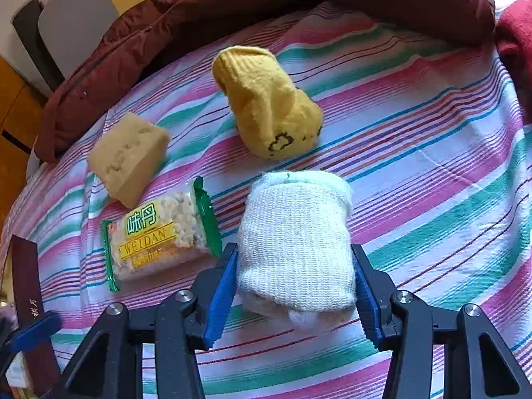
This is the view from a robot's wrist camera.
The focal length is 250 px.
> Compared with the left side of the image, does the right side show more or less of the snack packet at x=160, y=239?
Less
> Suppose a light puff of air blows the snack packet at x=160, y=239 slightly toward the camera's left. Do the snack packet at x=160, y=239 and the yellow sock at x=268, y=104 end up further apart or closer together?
Further apart
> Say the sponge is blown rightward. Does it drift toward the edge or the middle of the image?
The middle
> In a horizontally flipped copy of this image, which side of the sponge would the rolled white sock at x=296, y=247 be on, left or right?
Left
